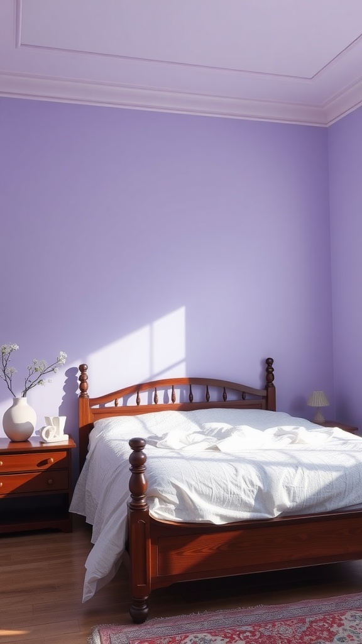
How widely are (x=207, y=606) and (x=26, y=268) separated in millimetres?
2459

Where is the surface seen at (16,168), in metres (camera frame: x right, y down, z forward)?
(-1.12, -1.04, 4.00)

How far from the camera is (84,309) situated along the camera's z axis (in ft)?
13.4

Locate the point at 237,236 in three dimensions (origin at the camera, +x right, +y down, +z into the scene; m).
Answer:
(0.42, -0.64, 4.45)

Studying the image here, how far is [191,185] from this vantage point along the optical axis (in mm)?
4363

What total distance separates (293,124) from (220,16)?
155cm

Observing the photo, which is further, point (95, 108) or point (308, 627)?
point (95, 108)

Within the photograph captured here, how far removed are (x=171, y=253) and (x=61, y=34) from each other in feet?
5.23

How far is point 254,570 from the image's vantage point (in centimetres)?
249

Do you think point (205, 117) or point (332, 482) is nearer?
point (332, 482)

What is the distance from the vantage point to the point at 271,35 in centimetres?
342

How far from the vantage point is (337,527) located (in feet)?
8.50

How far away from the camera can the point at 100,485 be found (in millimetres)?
3064

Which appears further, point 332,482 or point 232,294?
point 232,294

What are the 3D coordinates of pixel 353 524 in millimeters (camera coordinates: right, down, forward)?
(766, 900, 2617)

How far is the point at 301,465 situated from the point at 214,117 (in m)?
2.84

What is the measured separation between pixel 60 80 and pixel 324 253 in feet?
7.66

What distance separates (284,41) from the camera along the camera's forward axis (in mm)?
3500

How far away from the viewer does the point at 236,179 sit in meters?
4.46

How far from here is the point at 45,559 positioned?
10.2 feet

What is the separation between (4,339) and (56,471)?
96 centimetres
